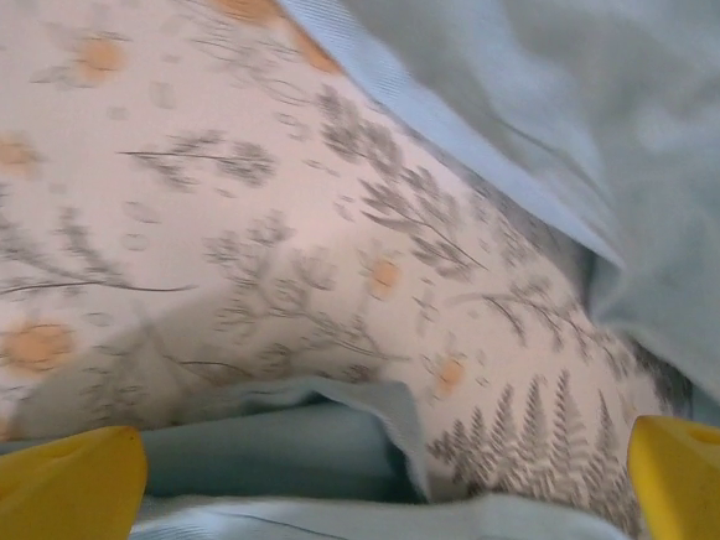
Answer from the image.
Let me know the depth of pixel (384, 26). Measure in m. 0.216 m.
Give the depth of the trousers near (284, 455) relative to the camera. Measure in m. 0.182 m.
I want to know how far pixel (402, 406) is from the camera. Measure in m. 0.192 m.
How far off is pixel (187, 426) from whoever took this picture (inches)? 6.8 in.
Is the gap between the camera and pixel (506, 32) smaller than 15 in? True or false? True.
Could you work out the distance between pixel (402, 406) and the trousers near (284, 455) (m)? 0.049 m.
